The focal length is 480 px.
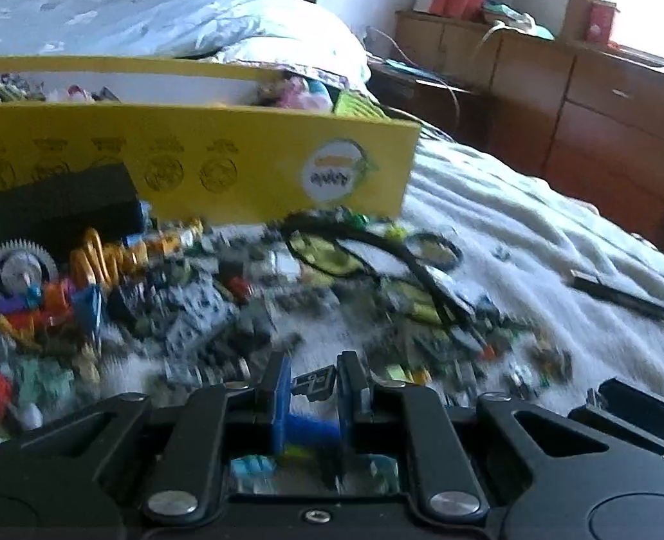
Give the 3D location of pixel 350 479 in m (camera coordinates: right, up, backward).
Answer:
(0.007, -0.081, -0.172)

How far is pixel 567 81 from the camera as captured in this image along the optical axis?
144.1 cm

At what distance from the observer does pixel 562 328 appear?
0.31 meters

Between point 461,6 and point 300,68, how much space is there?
3.996ft

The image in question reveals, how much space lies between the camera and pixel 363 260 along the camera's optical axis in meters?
0.33

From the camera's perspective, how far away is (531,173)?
1.62 meters

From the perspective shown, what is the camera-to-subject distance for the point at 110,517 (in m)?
0.05

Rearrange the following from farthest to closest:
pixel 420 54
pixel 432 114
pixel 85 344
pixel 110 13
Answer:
pixel 420 54 > pixel 432 114 > pixel 110 13 > pixel 85 344

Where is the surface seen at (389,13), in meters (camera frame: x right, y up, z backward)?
(0.310, 1.331, -2.236)

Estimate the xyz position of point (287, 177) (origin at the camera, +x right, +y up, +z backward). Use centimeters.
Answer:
(-3.4, 7.1, -36.3)

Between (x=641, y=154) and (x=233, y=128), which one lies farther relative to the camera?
(x=641, y=154)

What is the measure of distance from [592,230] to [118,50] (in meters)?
1.24

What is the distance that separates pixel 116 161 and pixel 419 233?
0.24 m

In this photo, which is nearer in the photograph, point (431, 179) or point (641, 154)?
point (431, 179)

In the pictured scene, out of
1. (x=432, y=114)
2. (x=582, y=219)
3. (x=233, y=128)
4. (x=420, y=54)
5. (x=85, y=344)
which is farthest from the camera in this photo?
(x=420, y=54)

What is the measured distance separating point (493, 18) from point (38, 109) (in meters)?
2.19

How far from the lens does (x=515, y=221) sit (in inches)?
19.88

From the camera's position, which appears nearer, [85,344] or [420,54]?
[85,344]

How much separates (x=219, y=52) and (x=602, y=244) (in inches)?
45.32

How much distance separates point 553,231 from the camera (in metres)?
0.48

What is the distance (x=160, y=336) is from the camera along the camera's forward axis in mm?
222

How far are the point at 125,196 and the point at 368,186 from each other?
0.22 metres

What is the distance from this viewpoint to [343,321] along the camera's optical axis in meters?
0.28
